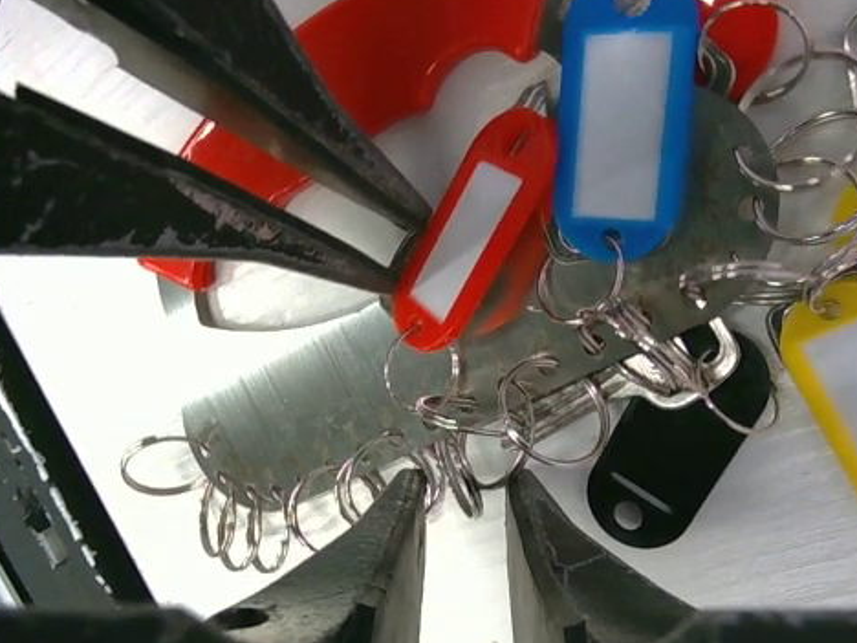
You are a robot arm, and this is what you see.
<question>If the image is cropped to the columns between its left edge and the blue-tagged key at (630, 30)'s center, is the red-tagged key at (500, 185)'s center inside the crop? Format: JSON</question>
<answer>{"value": "yes"}</answer>
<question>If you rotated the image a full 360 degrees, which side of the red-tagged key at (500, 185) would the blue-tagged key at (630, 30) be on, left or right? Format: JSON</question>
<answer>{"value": "right"}</answer>
